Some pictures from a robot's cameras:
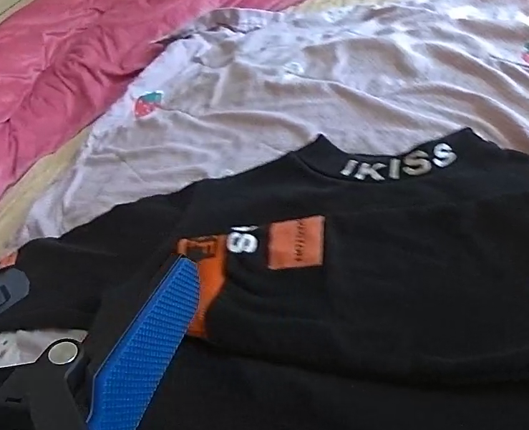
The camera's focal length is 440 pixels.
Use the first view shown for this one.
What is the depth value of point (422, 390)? 22.1 centimeters
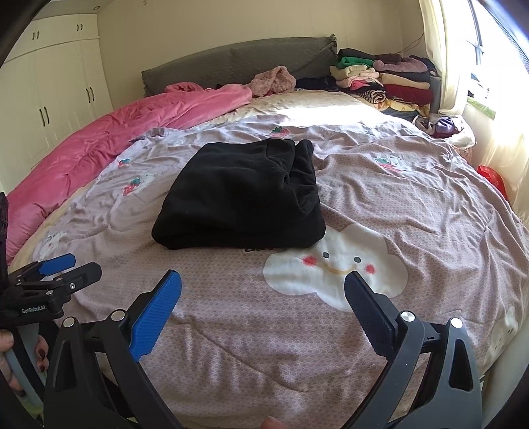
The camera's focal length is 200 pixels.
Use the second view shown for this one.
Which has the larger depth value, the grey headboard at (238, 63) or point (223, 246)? The grey headboard at (238, 63)
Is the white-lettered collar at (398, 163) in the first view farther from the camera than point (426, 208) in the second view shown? Yes
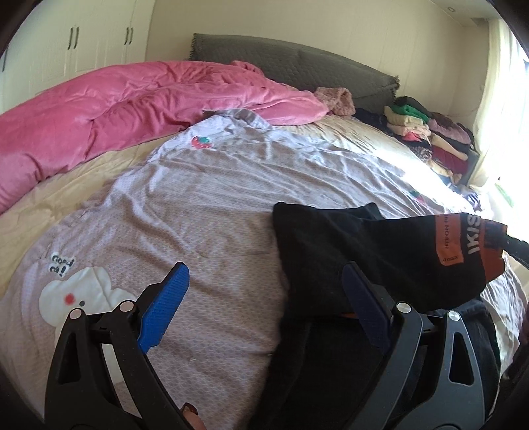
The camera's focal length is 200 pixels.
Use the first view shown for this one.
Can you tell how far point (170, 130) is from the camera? 56.8 centimeters
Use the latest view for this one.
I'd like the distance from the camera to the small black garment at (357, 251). 21.2 centimeters
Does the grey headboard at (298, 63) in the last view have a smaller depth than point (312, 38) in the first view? No
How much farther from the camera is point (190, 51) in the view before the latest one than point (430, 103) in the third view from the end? 122.7 centimeters
